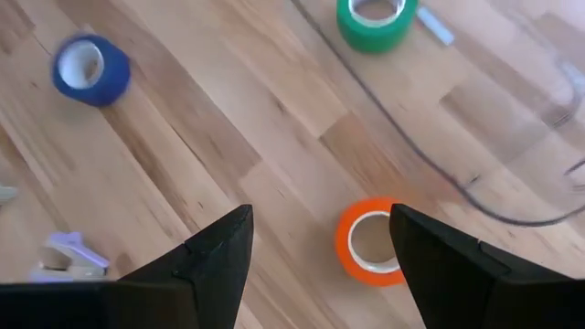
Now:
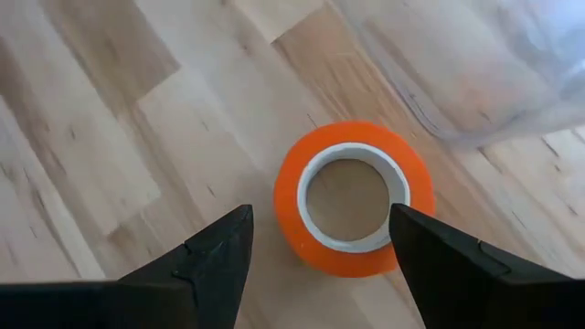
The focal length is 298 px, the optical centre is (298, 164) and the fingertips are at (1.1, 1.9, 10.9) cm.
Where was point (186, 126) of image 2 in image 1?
[270, 196]
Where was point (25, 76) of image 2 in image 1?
[166, 170]
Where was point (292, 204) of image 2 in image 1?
[344, 243]
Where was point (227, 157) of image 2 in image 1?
[297, 213]
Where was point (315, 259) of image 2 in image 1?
[359, 276]
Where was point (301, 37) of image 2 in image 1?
[336, 134]
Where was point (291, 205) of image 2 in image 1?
[344, 244]
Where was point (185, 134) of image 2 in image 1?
[270, 201]
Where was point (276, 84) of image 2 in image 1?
[323, 166]
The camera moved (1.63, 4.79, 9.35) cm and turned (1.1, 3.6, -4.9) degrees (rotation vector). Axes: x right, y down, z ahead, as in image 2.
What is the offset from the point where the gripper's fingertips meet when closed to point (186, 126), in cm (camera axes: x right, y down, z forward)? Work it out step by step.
Match in image 1: (270, 196)
Lens distortion: small
With the camera's turn undone = (270, 196) rotated by (-1.1, -3.6, 4.9) degrees = (248, 199)
Disparity in y = 199 − 126 = 73 px
Pixels from centre = 199 − 164 = 35 px
Depth = (focal length × move down − pixels from centre × move ahead) / disparity = (298 × 4.79 − 35 × 9.35) / 73 = (1427.42 − 327.25) / 73 = 1100.17 / 73 = 15.1 cm
Right of the camera = (x − centre x) × depth / focal length = (186 − 298) × 15.1 / 298 = -5.7 cm
Down from the camera = (y − centre y) × depth / focal length = (126 − 164) × 15.1 / 298 = -1.9 cm
From the fingertips = (right, down, depth) − fingertips = (-5.7, -1.9, 15.1) − (1.1, 1.9, 10.9) = (-6.8, -3.8, 4.2) cm
Would the fingertips close on that exact spot? no
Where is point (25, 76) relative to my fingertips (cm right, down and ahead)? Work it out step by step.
Match in image 1: (166, 170)
Lens distortion: small
With the camera's turn undone = (166, 170) rotated by (-1.1, -3.6, 4.9) degrees = (143, 164)
Disparity in x = 143 − 25 = 118 px
Pixels from centre = 143 − 298 = -155 px
Depth = (focal length × move right − pixels from centre × move ahead) / disparity = (298 × 1.63 − (-155) × 9.35) / 118 = (485.74 − (-1449.25)) / 118 = 1934.99 / 118 = 16.4 cm
Right of the camera ≈ -15.2 cm
Down from the camera ≈ -4.9 cm
From the fingertips = (right, down, depth) − fingertips = (-15.2, -4.9, 16.4) − (1.1, 1.9, 10.9) = (-16.3, -6.8, 5.5) cm
Would the fingertips close on that exact spot? no
